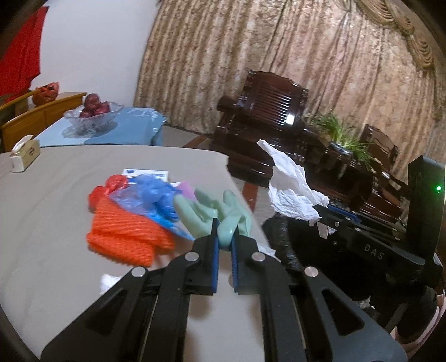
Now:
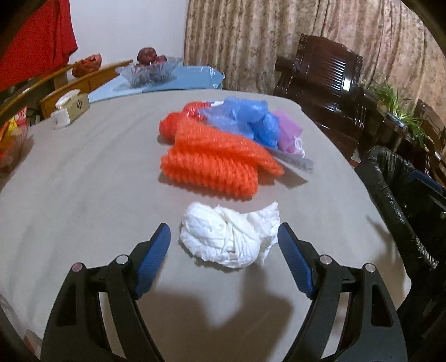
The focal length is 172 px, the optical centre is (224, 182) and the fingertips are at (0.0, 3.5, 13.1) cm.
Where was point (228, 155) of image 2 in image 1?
[129, 237]
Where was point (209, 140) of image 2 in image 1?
[114, 228]
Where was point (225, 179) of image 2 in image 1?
[126, 256]
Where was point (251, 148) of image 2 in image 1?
[145, 232]
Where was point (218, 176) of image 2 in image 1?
[121, 254]
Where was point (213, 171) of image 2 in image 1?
[117, 250]
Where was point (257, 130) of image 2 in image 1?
[160, 205]
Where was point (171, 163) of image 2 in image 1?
[92, 241]
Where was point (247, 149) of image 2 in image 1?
[141, 233]
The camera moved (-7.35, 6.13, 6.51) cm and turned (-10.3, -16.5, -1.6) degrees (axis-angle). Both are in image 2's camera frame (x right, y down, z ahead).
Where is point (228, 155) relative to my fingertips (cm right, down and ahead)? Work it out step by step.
In image 1: (129, 237)
Lens distortion: too large to triangulate
Estimated depth ≈ 17.7 cm
Right of the camera = (x - centre x) · depth / focal length = (228 - 224) · 17.7 / 172 = 0.4 cm
Down from the camera = (y - centre y) · depth / focal length = (155 - 182) · 17.7 / 172 = -2.8 cm
From the fingertips = (right, down, depth) - fingertips = (0.4, -2.8, 17.7) - (0.0, 3.5, 13.1) = (0.4, -6.3, 4.6) cm
Is that point where the fingertips would close? no
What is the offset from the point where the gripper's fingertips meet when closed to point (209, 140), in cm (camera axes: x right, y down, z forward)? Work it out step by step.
In image 1: (114, 228)
Lens distortion: too large to triangulate
Estimated depth ≈ 17.0 cm
Right of the camera = (x - centre x) · depth / focal length = (209 - 224) · 17.0 / 172 = -1.5 cm
Down from the camera = (y - centre y) · depth / focal length = (140 - 182) · 17.0 / 172 = -4.2 cm
From the fingertips = (right, down, depth) - fingertips = (-1.5, -4.2, 17.0) - (0.0, 3.5, 13.1) = (-1.5, -7.7, 3.9) cm
Is that point where the fingertips would close? no
